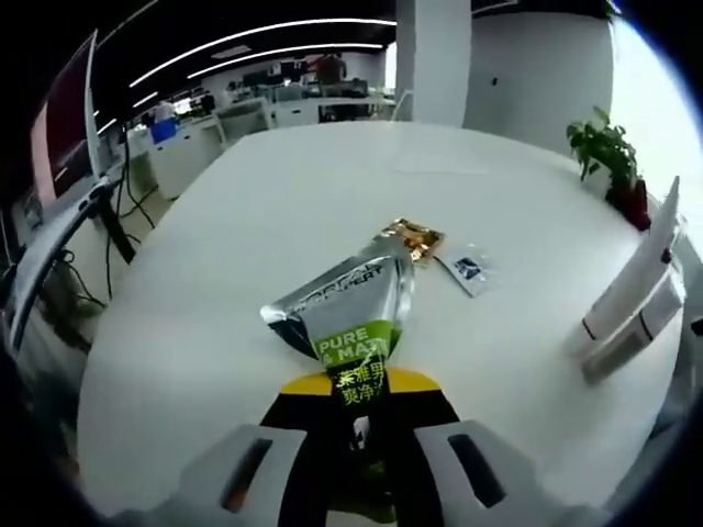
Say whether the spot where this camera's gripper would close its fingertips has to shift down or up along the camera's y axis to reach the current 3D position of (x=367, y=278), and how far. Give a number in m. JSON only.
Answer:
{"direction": "up", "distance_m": 0.042}

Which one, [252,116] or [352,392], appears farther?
[252,116]

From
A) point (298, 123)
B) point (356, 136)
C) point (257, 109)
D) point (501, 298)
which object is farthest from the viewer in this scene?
point (298, 123)

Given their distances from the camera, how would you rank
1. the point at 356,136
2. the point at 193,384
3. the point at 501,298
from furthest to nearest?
the point at 356,136
the point at 501,298
the point at 193,384

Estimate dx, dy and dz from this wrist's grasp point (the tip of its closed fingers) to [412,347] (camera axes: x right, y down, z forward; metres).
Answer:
(0.044, 0.011, 0.036)

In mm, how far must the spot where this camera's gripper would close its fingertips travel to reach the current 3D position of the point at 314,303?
36

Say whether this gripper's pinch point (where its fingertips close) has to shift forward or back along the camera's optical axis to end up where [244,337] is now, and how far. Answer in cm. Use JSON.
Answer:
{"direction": "forward", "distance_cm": 4.0}

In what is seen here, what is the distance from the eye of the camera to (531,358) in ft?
0.463

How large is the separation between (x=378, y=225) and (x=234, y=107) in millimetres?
1879

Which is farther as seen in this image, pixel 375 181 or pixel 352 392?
pixel 375 181

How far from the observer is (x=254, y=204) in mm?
320

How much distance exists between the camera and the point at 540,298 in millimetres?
185

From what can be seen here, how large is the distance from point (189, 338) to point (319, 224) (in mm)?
191

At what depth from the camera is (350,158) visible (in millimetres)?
454

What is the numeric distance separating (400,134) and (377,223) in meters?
0.542

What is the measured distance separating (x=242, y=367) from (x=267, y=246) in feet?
0.460

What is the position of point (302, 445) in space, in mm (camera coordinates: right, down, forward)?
(-16, 53, 51)

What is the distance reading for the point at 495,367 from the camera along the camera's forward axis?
0.141m

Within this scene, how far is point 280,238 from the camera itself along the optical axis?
25.5 centimetres

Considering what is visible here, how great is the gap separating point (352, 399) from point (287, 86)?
4.358 metres

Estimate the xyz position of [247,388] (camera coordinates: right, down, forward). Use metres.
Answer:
(-0.076, 0.088, 0.133)

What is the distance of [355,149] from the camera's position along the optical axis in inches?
19.85

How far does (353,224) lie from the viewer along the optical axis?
273 mm

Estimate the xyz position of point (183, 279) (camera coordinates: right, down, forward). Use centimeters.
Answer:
(-19.3, 1.8, 20.8)

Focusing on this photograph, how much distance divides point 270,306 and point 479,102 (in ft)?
11.933

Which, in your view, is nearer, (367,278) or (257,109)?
(367,278)

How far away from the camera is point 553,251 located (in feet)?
0.783
